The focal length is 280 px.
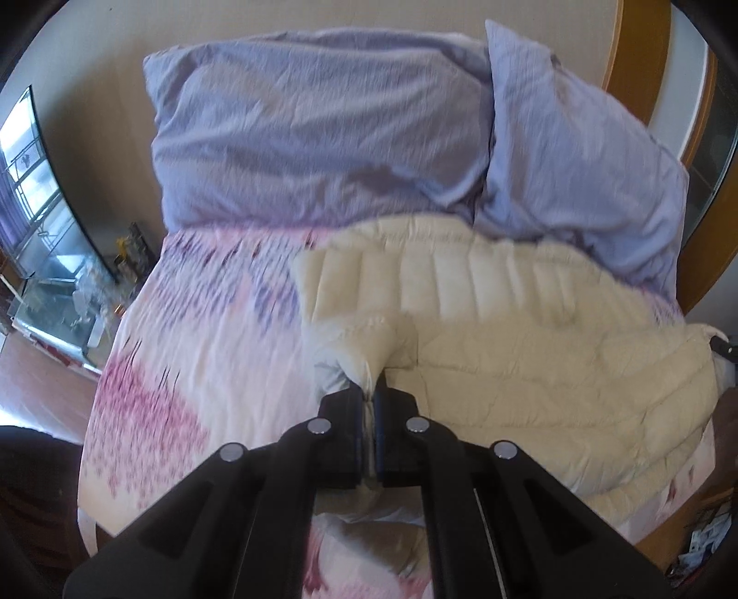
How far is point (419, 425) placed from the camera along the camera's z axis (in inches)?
3.01

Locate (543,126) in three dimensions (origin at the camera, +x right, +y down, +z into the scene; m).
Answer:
(0.251, -0.250, 0.288)

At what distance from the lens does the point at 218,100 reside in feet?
0.949

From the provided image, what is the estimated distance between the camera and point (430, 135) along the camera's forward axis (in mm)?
332

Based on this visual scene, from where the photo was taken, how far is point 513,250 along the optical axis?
38.2cm

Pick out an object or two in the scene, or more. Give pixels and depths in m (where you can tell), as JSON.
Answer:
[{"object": "pink cherry-blossom sheet", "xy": [185, 369], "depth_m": 0.285}, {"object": "glass cabinet", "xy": [37, 221]}]

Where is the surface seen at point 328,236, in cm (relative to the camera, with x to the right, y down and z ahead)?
(-6.0, -10.1, 42.9)

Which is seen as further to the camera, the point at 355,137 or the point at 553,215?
the point at 553,215

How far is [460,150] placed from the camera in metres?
0.353

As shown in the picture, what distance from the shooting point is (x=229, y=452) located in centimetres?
6.2

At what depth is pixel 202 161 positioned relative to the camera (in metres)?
0.351

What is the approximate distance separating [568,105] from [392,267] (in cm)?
37.0

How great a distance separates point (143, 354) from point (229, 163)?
30.3 centimetres

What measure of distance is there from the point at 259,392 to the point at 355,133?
1.106 feet

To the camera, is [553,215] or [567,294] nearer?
[567,294]

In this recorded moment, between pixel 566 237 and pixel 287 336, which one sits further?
pixel 566 237

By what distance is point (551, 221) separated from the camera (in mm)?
376

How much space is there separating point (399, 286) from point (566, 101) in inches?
15.05
